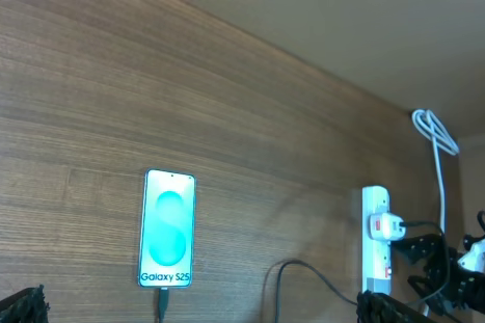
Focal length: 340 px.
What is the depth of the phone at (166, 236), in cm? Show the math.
Real size ≈ 14.4 cm
Edges: (164, 286), (170, 172)
Size in pixels = √((170 - 164)² + (286 - 172)²) = 114 px
Depth = focal length × real size / size in pixels = 340 × 14.4 / 114 = 42.9 cm
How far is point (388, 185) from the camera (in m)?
0.71
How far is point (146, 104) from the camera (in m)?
0.45
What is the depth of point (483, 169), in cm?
85.2
